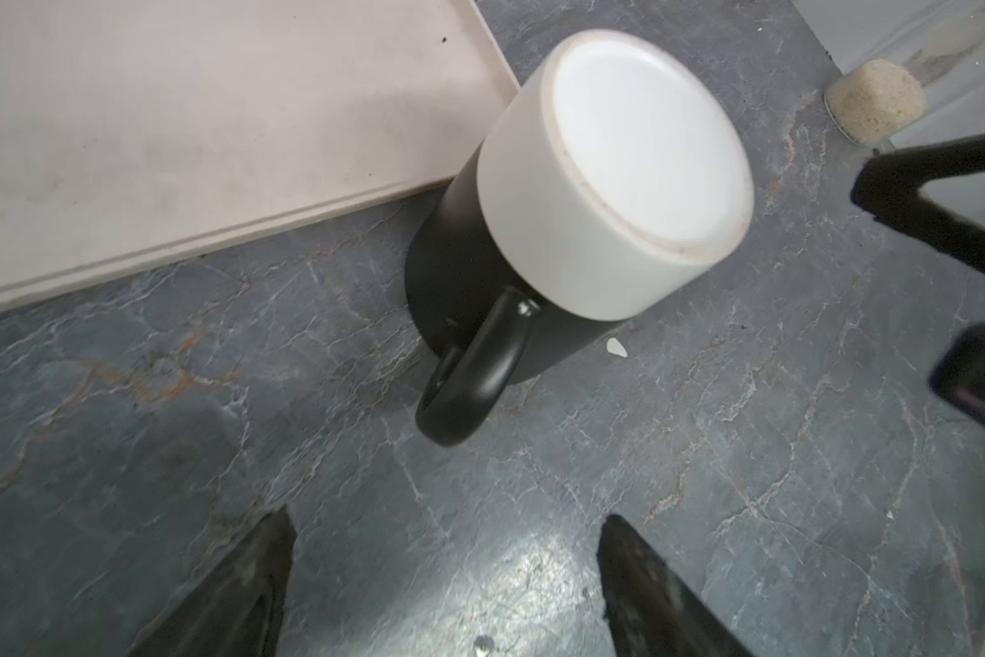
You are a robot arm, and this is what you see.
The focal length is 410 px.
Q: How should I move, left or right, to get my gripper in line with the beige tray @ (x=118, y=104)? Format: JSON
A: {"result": "left"}
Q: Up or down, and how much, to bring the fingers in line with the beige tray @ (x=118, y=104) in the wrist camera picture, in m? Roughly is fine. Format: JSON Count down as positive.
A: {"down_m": -0.08}
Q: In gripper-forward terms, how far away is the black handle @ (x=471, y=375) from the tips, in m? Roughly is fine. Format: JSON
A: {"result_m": 0.03}
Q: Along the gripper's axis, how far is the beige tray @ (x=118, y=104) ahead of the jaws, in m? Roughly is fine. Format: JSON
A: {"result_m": 0.12}
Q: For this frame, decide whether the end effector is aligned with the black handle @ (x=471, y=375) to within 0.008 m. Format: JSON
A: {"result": false}
